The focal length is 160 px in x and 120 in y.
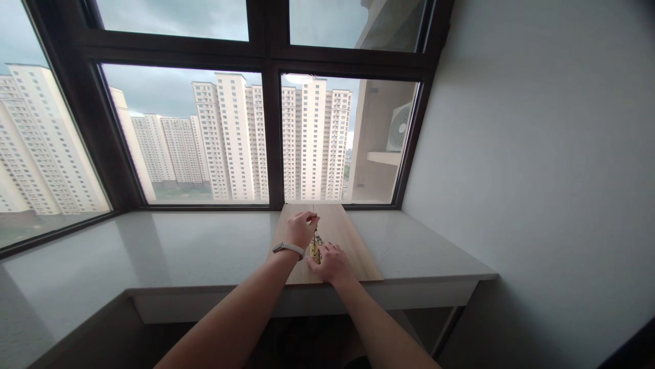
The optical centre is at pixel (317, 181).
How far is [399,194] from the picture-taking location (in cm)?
96.3

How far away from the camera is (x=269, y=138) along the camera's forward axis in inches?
30.82

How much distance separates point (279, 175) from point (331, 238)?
485mm

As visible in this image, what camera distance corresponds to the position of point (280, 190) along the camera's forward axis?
34.55 inches

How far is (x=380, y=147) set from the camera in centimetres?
171.2

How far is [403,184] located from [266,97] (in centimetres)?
92.6

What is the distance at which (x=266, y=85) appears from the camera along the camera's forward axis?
0.70m

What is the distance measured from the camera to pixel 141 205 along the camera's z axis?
36.30 inches

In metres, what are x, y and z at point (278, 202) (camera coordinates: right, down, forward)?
(-0.216, 0.153, 0.896)

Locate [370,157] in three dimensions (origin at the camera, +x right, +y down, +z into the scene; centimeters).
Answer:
(59.7, -37.1, 178.3)

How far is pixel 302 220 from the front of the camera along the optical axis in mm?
421

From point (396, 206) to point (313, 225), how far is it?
29.76 inches

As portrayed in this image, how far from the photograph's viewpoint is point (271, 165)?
0.83 metres

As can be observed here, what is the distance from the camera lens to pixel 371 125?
1.62 metres

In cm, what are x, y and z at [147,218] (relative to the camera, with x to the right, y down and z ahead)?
(-104.1, 29.2, 98.1)

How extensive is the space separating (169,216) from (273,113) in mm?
1030
